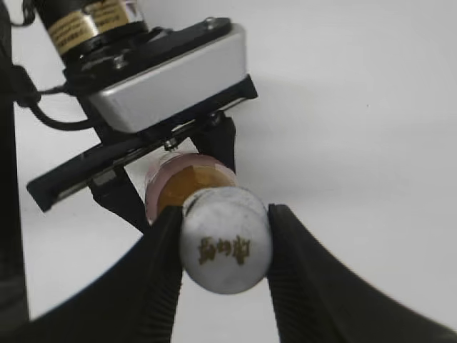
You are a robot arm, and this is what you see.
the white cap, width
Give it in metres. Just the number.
0.026
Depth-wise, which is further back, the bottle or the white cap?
bottle
